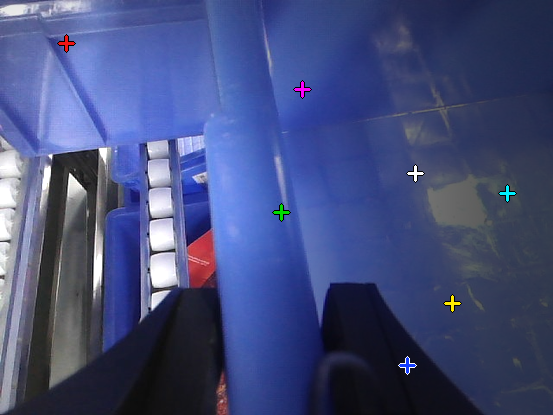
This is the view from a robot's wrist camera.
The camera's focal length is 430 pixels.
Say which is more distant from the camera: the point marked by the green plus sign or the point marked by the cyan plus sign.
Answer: point marked by the cyan plus sign
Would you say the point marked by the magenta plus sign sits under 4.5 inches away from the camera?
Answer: No
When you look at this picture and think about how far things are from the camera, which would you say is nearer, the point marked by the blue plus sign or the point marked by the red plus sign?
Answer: point marked by the blue plus sign
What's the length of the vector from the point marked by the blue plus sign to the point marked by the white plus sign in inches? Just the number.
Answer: 9.3
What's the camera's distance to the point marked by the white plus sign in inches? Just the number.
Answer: 11.6
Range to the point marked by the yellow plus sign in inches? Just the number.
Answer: 10.4
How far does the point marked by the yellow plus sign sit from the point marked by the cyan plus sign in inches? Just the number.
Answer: 3.4
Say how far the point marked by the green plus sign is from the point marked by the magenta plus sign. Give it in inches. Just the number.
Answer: 7.5
